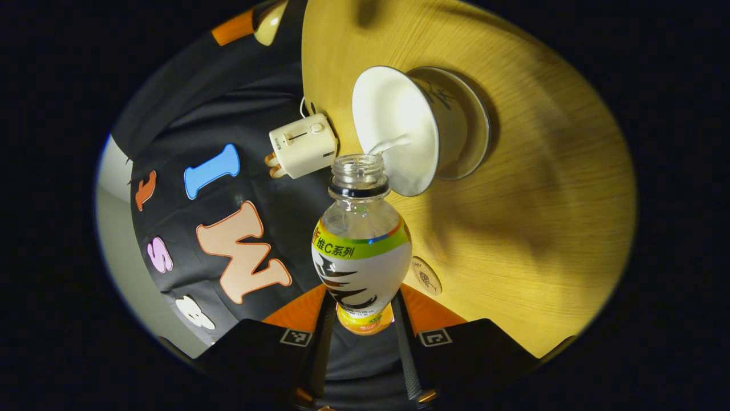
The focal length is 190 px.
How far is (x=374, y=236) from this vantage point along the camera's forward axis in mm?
78

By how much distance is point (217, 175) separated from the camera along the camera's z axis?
0.513 meters

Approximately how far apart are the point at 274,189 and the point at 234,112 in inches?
16.13

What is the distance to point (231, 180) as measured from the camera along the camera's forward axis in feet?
1.758

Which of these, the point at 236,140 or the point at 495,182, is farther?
the point at 236,140

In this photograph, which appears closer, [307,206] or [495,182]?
[495,182]

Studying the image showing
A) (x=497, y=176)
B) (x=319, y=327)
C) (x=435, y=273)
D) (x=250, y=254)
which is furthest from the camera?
(x=250, y=254)

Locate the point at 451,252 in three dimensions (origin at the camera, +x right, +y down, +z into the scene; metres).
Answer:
(0.104, 0.056, 0.194)

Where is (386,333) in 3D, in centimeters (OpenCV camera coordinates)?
(9.5, 57.0, 58.6)

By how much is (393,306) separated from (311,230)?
530 mm

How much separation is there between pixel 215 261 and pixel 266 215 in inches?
11.13

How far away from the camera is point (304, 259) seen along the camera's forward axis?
572 millimetres

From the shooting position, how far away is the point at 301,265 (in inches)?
22.23

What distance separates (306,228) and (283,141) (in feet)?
1.121

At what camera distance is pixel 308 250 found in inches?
22.97

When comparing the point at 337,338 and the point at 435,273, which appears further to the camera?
the point at 337,338

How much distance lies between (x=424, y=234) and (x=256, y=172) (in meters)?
0.610

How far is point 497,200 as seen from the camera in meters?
0.108

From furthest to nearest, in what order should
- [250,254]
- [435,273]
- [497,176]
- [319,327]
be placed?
[250,254], [435,273], [497,176], [319,327]

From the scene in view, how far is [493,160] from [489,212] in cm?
4.9

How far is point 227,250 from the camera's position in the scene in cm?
48.6

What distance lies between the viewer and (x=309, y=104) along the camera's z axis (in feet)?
1.502

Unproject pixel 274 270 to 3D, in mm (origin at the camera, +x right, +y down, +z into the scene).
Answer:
(-300, 228, 531)
